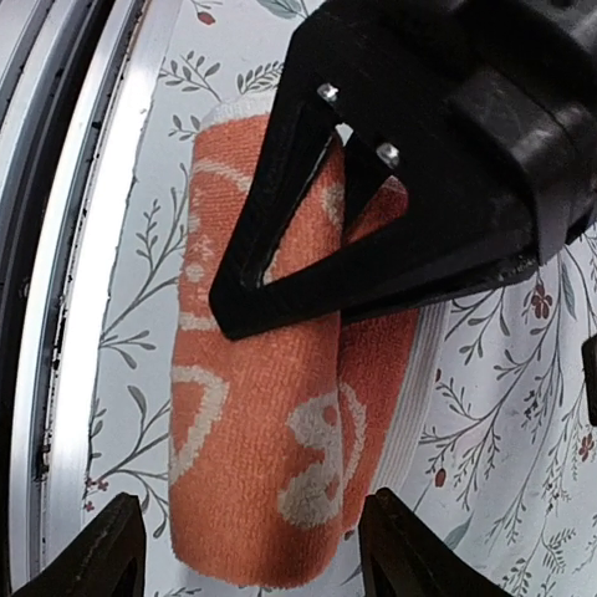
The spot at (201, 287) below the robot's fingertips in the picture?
No.
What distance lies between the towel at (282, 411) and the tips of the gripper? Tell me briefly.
2.6 cm in a straight line.
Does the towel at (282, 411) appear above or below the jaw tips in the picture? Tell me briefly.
The towel at (282, 411) appears above the jaw tips in the picture.
